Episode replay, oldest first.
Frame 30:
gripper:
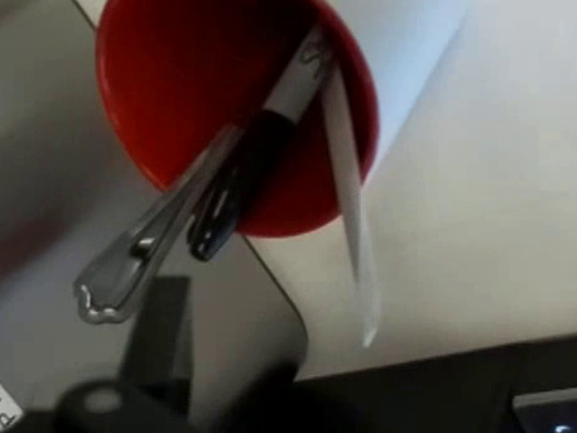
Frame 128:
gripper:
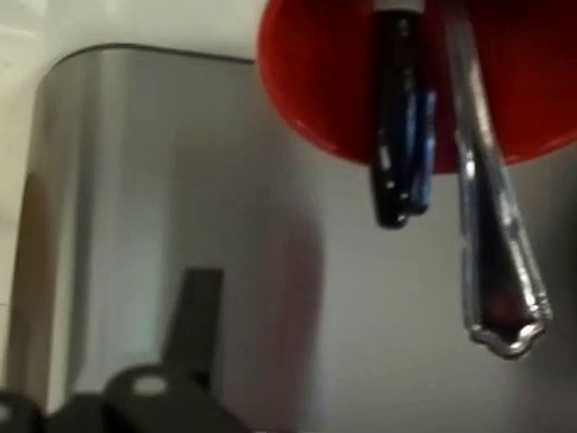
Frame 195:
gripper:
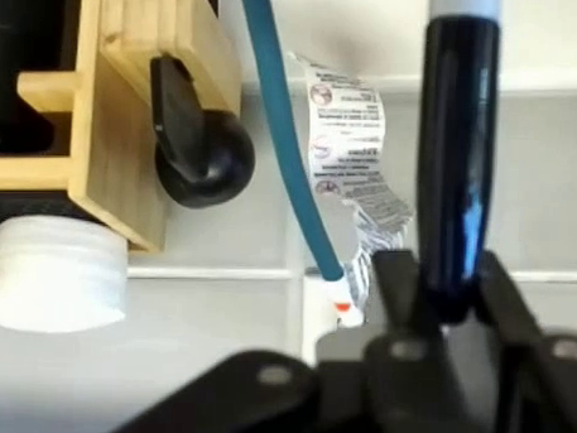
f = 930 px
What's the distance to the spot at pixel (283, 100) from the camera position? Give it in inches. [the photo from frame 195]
Approximately 11.5 inches
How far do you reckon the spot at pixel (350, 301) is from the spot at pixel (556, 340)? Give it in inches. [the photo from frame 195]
Approximately 9.6 inches
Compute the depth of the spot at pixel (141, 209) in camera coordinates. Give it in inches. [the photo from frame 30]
Approximately 15.6 inches
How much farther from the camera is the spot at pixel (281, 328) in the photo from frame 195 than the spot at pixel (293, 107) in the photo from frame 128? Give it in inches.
11.0 inches
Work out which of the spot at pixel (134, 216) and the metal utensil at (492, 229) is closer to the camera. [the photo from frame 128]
The metal utensil at (492, 229)
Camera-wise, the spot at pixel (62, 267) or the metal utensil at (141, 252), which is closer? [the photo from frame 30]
The metal utensil at (141, 252)
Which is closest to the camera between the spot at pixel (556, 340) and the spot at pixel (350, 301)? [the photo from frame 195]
The spot at pixel (556, 340)
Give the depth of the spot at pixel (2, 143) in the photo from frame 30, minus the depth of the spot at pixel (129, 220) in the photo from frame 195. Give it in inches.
-2.7 inches
